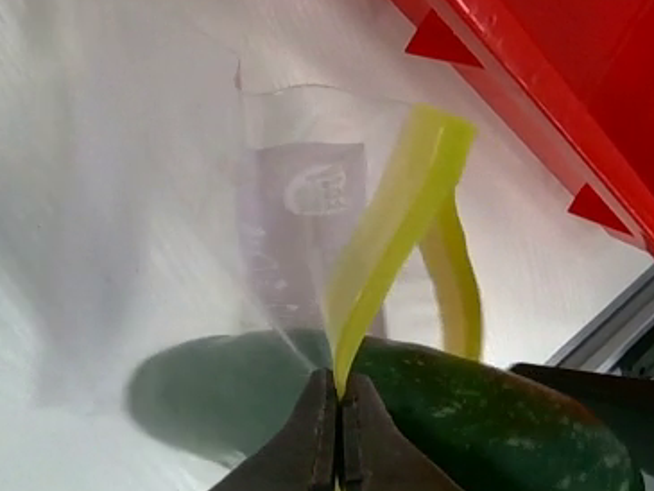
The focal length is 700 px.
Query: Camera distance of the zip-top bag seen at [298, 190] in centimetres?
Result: 28.3
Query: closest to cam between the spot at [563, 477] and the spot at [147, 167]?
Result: spot at [563, 477]
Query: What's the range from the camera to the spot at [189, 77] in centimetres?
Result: 24.8
